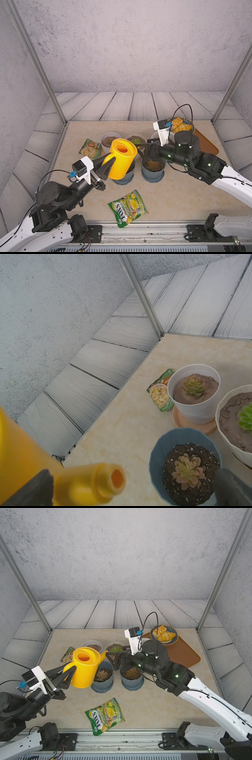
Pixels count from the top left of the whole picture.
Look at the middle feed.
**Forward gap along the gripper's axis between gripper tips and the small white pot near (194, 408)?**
~26.6 cm

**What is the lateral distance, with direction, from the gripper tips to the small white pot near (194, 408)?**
right 13.9 cm

